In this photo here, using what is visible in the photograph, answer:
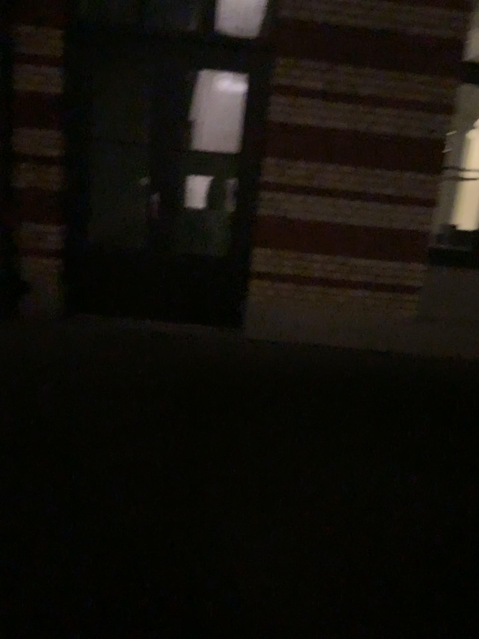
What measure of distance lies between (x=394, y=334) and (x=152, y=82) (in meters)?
3.08

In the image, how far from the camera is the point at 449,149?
455 cm

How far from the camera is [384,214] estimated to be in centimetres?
466

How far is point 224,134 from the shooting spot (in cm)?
471

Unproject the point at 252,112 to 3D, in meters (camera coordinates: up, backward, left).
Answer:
(1.73, -4.62, -0.12)

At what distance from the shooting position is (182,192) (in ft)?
15.8

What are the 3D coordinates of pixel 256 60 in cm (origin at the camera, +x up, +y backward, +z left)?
(212, -448, -15)

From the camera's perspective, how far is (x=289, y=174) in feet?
15.0

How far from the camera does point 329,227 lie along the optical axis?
4684mm

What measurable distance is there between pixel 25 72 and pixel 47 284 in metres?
1.74

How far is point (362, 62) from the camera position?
435 centimetres

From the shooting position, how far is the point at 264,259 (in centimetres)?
474

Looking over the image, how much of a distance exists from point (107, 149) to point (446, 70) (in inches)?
115

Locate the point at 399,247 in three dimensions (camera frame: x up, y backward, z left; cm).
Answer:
(58, -473, -142)

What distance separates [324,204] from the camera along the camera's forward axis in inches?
182

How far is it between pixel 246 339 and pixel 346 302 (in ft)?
3.17
